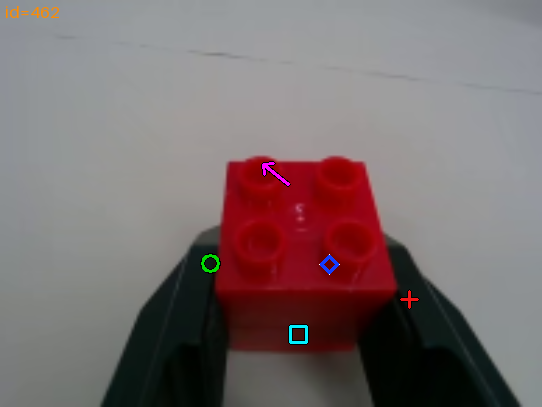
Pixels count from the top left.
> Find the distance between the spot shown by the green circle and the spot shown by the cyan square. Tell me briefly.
I get 26 mm.
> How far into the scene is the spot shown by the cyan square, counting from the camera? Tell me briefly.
I'd estimate 75 mm.
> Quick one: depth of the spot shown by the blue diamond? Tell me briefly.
I'd say 61 mm.
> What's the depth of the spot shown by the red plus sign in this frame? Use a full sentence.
The spot shown by the red plus sign sits about 61 mm away.
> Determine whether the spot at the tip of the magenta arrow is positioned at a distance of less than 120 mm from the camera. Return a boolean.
True
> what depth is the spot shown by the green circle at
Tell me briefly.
It's roughly 69 mm from the lens.
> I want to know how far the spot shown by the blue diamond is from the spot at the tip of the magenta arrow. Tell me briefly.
Best guess: 26 mm.
